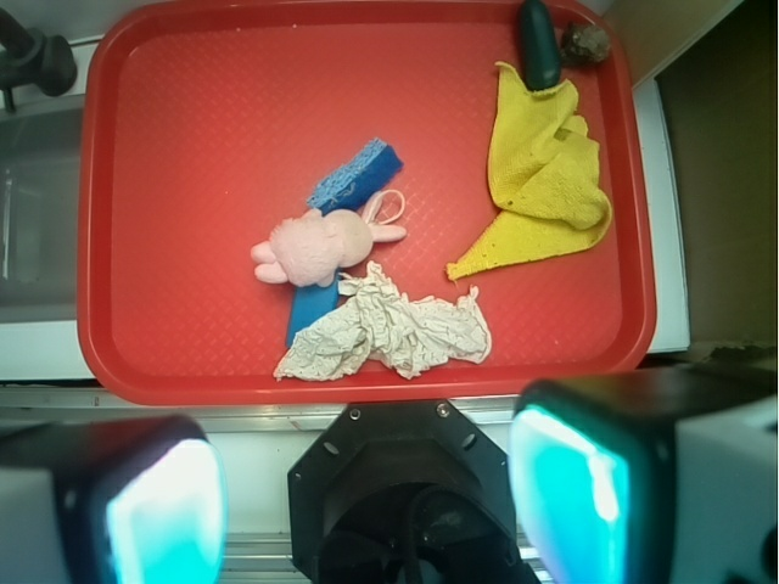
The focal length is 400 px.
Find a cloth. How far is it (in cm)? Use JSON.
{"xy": [542, 164], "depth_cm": 26.7}
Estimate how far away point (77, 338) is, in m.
0.28
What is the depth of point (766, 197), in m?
0.23
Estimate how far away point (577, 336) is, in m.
0.29
